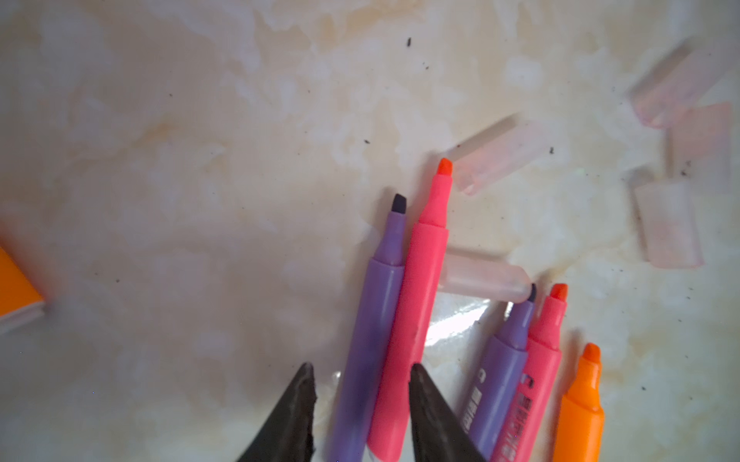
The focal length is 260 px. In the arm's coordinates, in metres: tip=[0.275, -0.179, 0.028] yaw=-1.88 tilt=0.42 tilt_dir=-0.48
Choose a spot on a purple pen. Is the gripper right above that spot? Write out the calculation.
Purple pen: pixel (379, 300)
Going straight down, the gripper lands at: (355, 360)
Error right in the picture ≈ 0.009 m
Error up in the picture ≈ 0.024 m
Picture right, in the arm's axes = (cos(yaw), sin(yaw)) = (cos(-1.88), sin(-1.88)) = (-0.304, -0.953)
Picture up, in the arm's axes = (-sin(yaw), cos(yaw)) = (0.953, -0.304)
Move = error right · picture right + error up · picture up = 0.009 · (-0.304, -0.953) + 0.024 · (0.953, -0.304) = (0.020, -0.016) m
Goal = tip + move = (0.275, -0.179) + (0.020, -0.016) = (0.295, -0.195) m
Distance to move = √(0.020² + (-0.016)²) = 0.026 m
Lined up (within 0.02 m)? 0.026 ≥ 0.02, so no
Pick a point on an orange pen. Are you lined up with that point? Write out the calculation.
Orange pen: pixel (582, 412)
Going straight down, the gripper lands at: (355, 360)
Error right in the picture ≈ 0.102 m
Error up in the picture ≈ -0.027 m
Picture right, in the arm's axes = (cos(yaw), sin(yaw)) = (cos(-1.88), sin(-1.88)) = (-0.304, -0.953)
Picture up, in the arm's axes = (-sin(yaw), cos(yaw)) = (0.953, -0.304)
Move = error right · picture right + error up · picture up = 0.102 · (-0.304, -0.953) + (-0.027) · (0.953, -0.304) = (-0.057, -0.089) m
Goal = tip + move = (0.275, -0.179) + (-0.057, -0.089) = (0.218, -0.268) m
Distance to move = √((-0.057)² + (-0.089)²) = 0.106 m
Lined up (within 0.02 m)? 0.106 ≥ 0.02, so no
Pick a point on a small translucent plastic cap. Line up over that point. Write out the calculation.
Small translucent plastic cap: pixel (471, 276)
Going straight down, the gripper lands at: (355, 360)
Error right in the picture ≈ 0.049 m
Error up in the picture ≈ 0.031 m
Picture right, in the arm's axes = (cos(yaw), sin(yaw)) = (cos(-1.88), sin(-1.88)) = (-0.304, -0.953)
Picture up, in the arm's axes = (-sin(yaw), cos(yaw)) = (0.953, -0.304)
Move = error right · picture right + error up · picture up = 0.049 · (-0.304, -0.953) + 0.031 · (0.953, -0.304) = (0.015, -0.056) m
Goal = tip + move = (0.275, -0.179) + (0.015, -0.056) = (0.290, -0.235) m
Distance to move = √(0.015² + (-0.056)²) = 0.058 m
Lined up before the move (within 0.02 m)? 0.058 ≥ 0.02, so no
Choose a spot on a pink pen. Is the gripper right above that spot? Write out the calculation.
Pink pen: pixel (517, 437)
Going straight down, the gripper lands at: (355, 360)
Error right in the picture ≈ 0.070 m
Error up in the picture ≈ -0.034 m
Picture right, in the arm's axes = (cos(yaw), sin(yaw)) = (cos(-1.88), sin(-1.88)) = (-0.304, -0.953)
Picture up, in the arm's axes = (-sin(yaw), cos(yaw)) = (0.953, -0.304)
Move = error right · picture right + error up · picture up = 0.070 · (-0.304, -0.953) + (-0.034) · (0.953, -0.304) = (-0.054, -0.056) m
Goal = tip + move = (0.275, -0.179) + (-0.054, -0.056) = (0.221, -0.235) m
Distance to move = √((-0.054)² + (-0.056)²) = 0.078 m
Lined up (within 0.02 m)? 0.078 ≥ 0.02, so no
